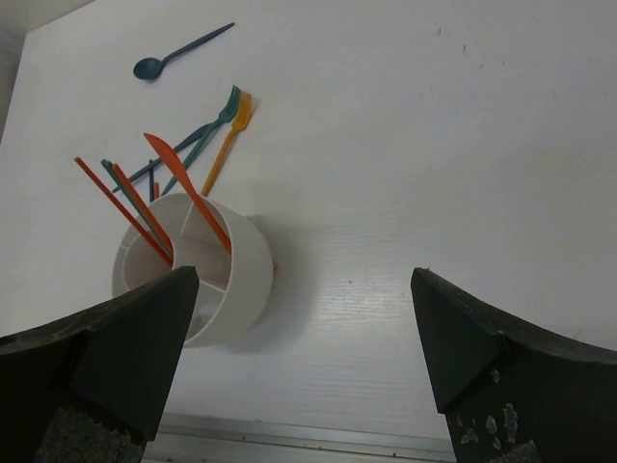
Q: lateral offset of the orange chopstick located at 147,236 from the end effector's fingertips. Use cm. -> That's 14.7 cm left.
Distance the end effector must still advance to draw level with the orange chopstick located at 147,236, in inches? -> About 5.0 in.
